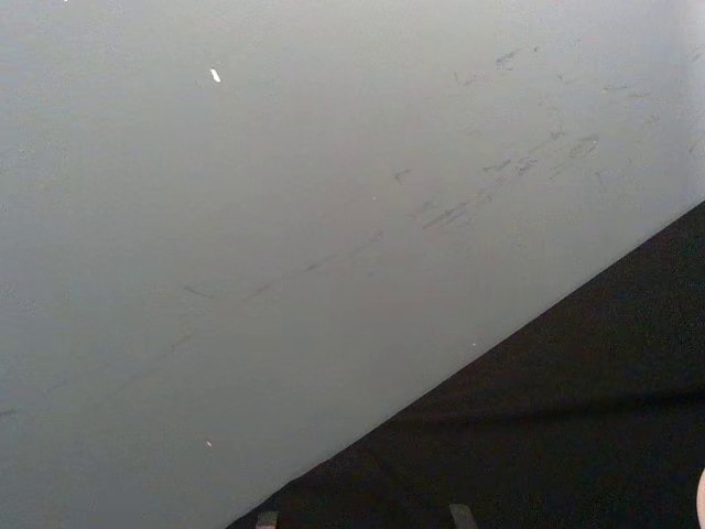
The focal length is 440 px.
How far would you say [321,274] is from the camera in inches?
16.55

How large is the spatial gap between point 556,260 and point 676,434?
234mm

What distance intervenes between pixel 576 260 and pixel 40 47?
56.5 centimetres

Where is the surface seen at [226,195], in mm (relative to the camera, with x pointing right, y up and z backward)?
(-110, 54, -373)

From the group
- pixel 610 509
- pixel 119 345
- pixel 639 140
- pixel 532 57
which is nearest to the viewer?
pixel 610 509

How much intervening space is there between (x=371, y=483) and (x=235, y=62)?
1.277ft

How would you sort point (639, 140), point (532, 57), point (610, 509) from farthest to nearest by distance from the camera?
1. point (639, 140)
2. point (532, 57)
3. point (610, 509)

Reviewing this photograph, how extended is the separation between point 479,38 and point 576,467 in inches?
15.20

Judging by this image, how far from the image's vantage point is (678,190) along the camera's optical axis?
56.4 cm

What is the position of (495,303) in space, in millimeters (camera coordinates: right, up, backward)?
(162, -53, -500)

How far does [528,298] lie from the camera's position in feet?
1.69

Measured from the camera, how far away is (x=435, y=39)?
1.319ft

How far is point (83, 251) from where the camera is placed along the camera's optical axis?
35.2cm

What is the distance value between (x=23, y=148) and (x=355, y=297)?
0.984ft

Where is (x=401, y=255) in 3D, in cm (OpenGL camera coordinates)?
(4.8, 0.3, -44.4)

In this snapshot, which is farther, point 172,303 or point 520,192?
point 520,192

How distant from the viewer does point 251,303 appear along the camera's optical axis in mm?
404

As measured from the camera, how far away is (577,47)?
0.46 m

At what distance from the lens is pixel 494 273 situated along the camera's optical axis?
489 mm

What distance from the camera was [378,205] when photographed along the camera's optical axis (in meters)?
0.42

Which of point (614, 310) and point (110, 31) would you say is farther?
point (614, 310)

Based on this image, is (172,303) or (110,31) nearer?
(110,31)

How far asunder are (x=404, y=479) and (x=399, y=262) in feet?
0.67
